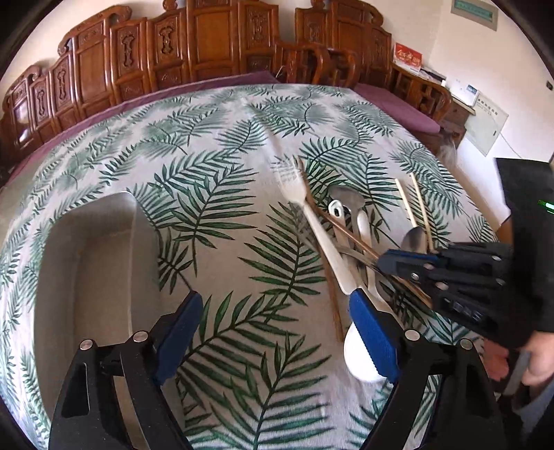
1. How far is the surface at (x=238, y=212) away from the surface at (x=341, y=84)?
about 73.8 centimeters
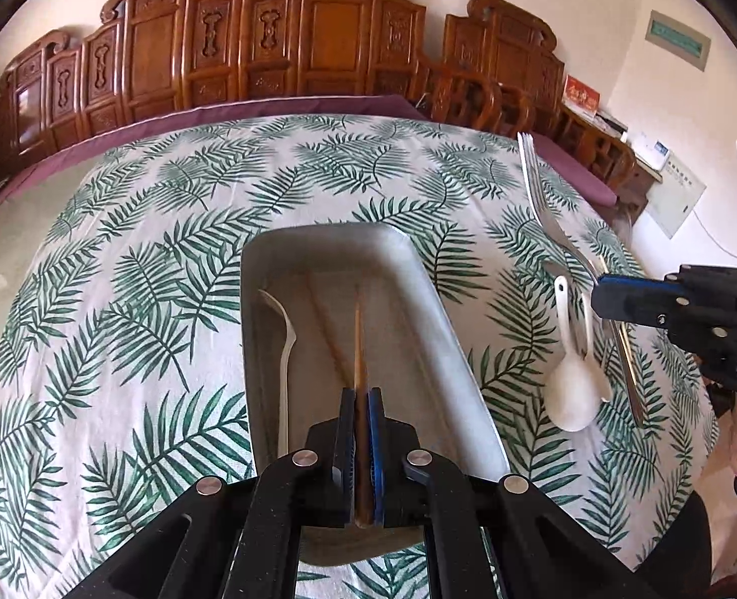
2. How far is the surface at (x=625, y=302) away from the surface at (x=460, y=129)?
about 63.2 centimeters
